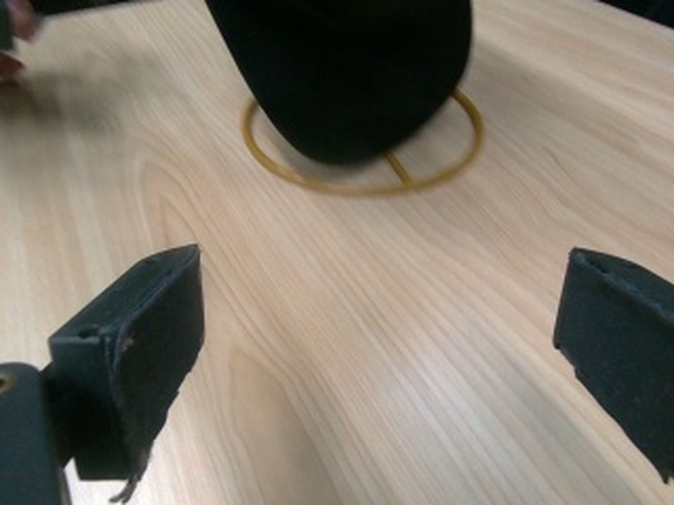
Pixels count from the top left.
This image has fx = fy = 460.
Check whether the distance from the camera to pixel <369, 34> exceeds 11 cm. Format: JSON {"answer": true}
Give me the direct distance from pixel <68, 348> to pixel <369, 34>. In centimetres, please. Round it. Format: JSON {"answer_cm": 22}
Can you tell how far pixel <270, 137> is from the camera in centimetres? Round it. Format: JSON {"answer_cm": 30}
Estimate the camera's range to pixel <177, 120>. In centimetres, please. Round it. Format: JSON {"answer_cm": 31}
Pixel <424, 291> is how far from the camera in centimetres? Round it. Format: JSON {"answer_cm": 21}
